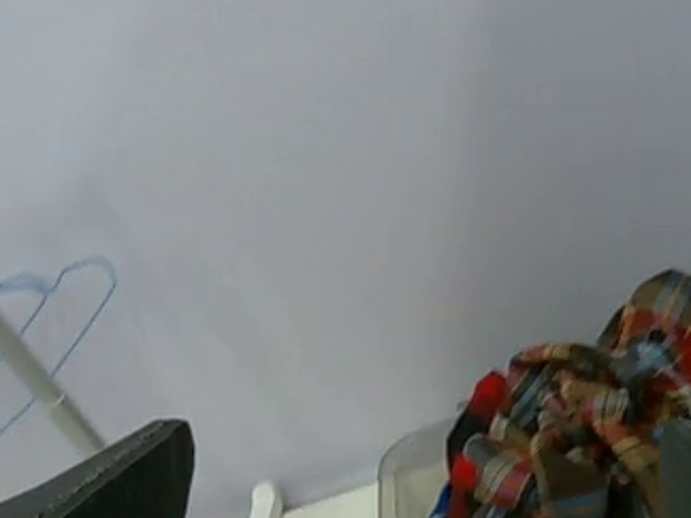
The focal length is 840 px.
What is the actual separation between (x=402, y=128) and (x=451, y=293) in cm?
18.2

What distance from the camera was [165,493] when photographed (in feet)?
0.44

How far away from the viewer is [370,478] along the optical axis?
949mm

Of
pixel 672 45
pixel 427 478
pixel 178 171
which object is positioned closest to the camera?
pixel 672 45

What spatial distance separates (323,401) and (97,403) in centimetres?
24.6

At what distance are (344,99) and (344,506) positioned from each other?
0.45 meters

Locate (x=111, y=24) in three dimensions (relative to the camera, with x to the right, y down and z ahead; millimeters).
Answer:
(-196, -198, 746)

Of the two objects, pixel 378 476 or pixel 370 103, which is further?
pixel 378 476

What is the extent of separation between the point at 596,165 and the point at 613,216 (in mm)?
59

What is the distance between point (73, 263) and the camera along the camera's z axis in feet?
2.80

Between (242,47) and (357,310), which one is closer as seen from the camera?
(242,47)

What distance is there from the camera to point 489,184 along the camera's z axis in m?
0.80

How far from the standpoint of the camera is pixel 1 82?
0.77 m

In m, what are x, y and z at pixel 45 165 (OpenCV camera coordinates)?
(-0.274, -0.085, 0.807)

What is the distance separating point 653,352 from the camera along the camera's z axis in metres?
0.61

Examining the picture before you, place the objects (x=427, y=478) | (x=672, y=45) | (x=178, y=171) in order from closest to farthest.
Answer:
(x=672, y=45)
(x=178, y=171)
(x=427, y=478)

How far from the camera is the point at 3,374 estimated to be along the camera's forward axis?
91.9 centimetres

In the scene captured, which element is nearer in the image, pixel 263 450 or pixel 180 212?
pixel 180 212

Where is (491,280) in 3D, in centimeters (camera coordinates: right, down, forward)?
(15.0, 2.2, 84.8)

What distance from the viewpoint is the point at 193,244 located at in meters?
0.84

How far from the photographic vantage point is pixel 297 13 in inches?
28.95

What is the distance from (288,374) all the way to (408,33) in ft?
1.25

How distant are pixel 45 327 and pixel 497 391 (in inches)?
18.39
